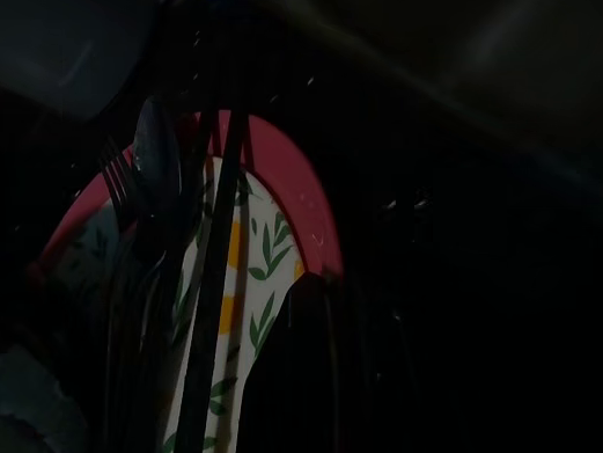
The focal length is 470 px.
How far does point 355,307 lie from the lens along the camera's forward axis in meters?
0.086

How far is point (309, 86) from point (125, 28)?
0.158 meters

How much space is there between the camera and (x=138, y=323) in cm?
15.0

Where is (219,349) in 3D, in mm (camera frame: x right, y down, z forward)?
(-22, 33, 129)

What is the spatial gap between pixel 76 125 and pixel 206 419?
9.76 inches

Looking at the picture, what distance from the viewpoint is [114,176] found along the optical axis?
0.186m

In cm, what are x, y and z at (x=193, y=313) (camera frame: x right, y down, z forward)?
(-3.4, 2.7, 14.8)

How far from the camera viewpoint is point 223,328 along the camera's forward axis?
0.132 metres

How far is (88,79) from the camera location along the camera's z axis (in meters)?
0.279

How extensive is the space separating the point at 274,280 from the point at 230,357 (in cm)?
2.4

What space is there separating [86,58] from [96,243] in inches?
5.62

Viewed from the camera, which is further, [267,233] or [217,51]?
[217,51]

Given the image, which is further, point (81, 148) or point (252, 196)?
point (81, 148)

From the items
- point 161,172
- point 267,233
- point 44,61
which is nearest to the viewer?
point 267,233

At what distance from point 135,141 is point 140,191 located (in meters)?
0.018

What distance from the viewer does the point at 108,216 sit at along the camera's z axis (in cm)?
18.6

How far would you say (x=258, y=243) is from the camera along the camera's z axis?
0.136 m

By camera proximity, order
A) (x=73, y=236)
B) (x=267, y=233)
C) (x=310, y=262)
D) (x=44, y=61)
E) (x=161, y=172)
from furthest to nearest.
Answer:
(x=44, y=61), (x=73, y=236), (x=161, y=172), (x=267, y=233), (x=310, y=262)

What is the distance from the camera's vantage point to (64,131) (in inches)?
12.31

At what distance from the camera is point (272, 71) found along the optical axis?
0.203m

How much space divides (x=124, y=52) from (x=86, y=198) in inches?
4.89

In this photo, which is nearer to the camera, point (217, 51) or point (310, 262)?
point (310, 262)

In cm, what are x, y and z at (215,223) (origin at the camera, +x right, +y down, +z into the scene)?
(-2.7, -0.1, 14.9)
